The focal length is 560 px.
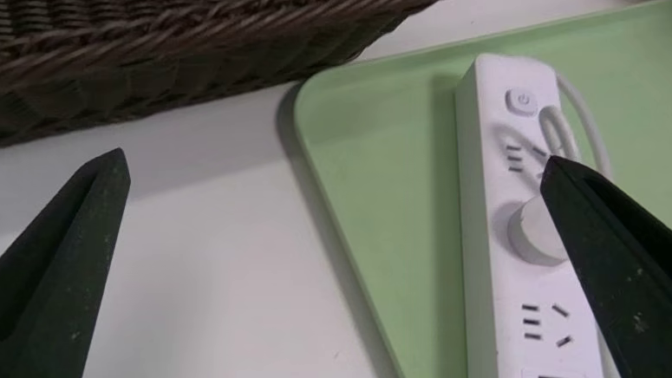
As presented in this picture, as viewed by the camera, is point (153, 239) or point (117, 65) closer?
point (117, 65)

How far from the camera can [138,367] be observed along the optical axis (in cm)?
24.3

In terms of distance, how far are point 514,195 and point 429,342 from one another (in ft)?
0.272

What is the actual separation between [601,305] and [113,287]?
0.711 ft

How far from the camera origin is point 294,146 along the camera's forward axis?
0.311m

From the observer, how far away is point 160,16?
0.206 metres

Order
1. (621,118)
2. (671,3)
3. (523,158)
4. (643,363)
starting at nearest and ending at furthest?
(643,363)
(523,158)
(621,118)
(671,3)

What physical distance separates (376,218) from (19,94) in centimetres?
17.9

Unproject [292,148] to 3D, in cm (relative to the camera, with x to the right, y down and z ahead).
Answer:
(-2.5, -2.2, 31.0)

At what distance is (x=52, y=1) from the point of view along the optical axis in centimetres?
31.4

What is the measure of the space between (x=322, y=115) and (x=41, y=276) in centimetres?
24.8

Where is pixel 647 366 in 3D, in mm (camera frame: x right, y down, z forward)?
(48, 28, 91)

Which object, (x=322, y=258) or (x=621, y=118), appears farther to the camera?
(x=621, y=118)

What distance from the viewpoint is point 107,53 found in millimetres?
197

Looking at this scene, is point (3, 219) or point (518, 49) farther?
point (518, 49)

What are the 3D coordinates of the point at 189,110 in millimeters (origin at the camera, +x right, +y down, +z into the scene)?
(-83, -44, 309)

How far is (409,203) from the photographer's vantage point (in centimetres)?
30.6

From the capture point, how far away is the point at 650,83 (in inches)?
15.11

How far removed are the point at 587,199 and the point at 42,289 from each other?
9.5 cm

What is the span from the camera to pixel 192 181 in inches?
11.39

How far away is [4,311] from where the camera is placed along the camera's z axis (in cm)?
7.5

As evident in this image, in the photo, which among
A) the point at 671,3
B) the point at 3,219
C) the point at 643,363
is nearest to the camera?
the point at 643,363

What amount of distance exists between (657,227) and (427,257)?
0.646 ft
